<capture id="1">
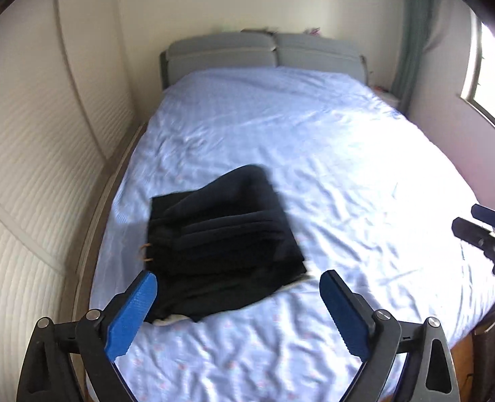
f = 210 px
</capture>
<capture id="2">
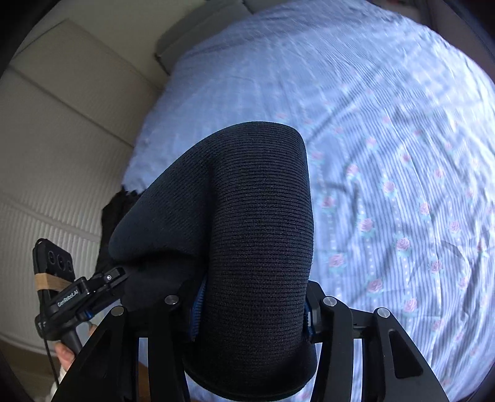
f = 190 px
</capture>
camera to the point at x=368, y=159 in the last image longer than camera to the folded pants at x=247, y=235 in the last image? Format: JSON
{"answer": true}

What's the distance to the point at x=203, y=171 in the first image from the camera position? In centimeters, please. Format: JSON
{"answer_cm": 63.8}

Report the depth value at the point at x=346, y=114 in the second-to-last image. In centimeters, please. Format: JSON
{"answer_cm": 97.0}

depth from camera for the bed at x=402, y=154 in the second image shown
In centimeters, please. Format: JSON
{"answer_cm": 22.6}

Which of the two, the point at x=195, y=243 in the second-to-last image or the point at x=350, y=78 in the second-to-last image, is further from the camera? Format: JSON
{"answer": "point at x=350, y=78 in the second-to-last image"}

